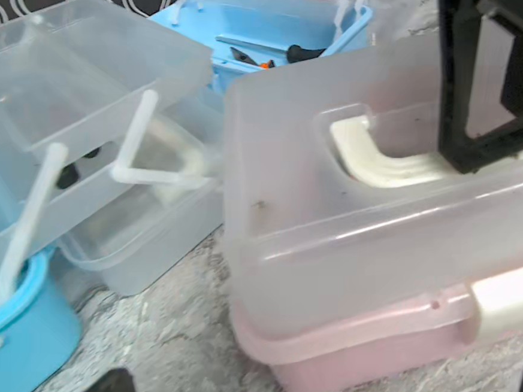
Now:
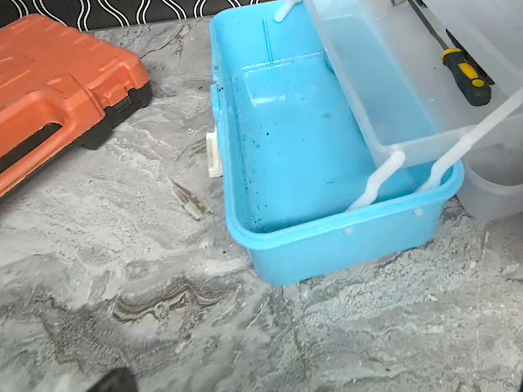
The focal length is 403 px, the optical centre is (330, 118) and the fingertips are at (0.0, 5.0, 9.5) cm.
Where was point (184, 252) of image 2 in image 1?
out of view
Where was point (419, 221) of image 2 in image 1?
[19, 349]
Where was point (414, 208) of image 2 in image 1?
out of view
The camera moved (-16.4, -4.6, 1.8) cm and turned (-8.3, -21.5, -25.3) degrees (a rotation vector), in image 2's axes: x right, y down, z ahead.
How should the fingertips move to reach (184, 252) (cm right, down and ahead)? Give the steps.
Same point in image 1: out of view, so can't triangulate
Depth by eye ≈ 31.0 cm
Right of the camera ≈ -11.2 cm
Down from the camera ≈ 9.7 cm
From the fingertips = (right, down, depth) − fingertips = (-11.2, 9.7, 31.0) − (0.0, 5.0, 9.5) = (-11.2, 4.7, 21.5) cm
Between the fingers? no
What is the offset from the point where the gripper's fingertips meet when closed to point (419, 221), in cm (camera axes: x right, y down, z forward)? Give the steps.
Same point in image 1: (19, 349)
Lens distortion: small
Without the rotation = (19, 349) rotated by (8.3, 21.5, 25.3) degrees = (179, 154)
Disparity in x = 179 − 419 = -240 px
Pixels from centre = 179 − 330 = -151 px
Depth = (focal length × move right − pixels from centre × move ahead) / disparity = (403 × (-16.4) − (-151) × 1.8) / (-240) = (-6609.2 − (-271.8)) / (-240) = -6337.4 / (-240) = 26.4 cm
Right of the camera ≈ 5.9 cm
Down from the camera ≈ 6.3 cm
From the fingertips = (right, down, depth) − fingertips = (5.9, 6.3, 26.4) − (0.0, 5.0, 9.5) = (5.9, 1.3, 16.9) cm
Between the fingers? no
